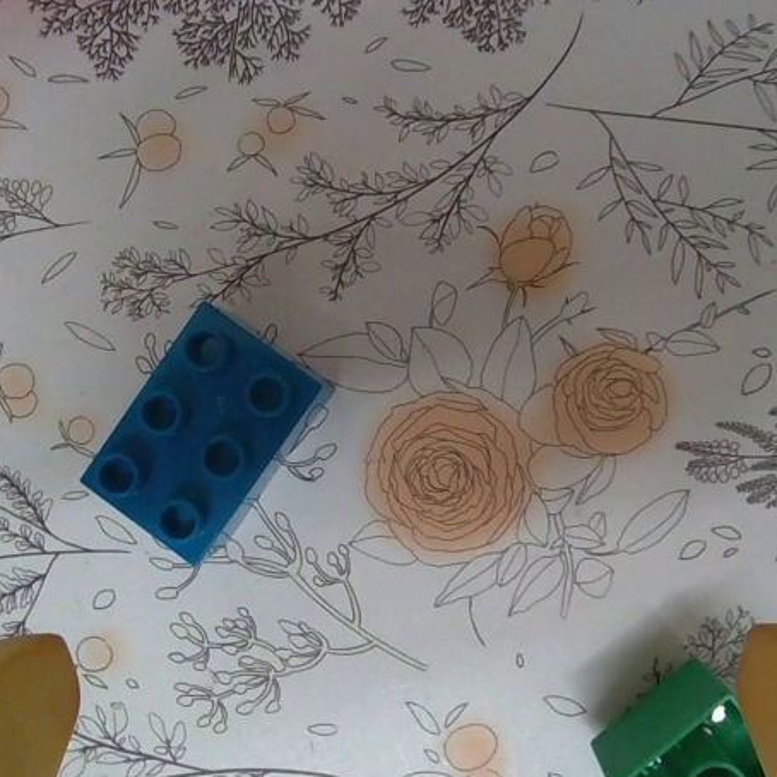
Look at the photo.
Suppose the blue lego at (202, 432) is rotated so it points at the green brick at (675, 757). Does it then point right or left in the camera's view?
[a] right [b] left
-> [a]
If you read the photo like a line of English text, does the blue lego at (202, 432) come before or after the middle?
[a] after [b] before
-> [b]
